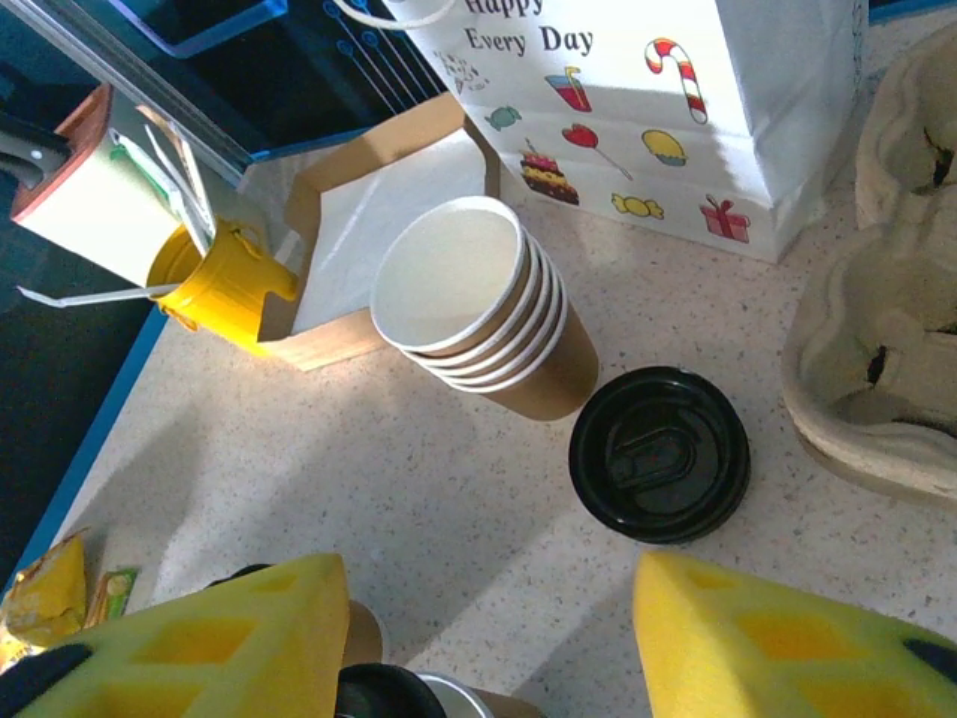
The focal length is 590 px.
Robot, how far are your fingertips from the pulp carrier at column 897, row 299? Something like 243 mm.
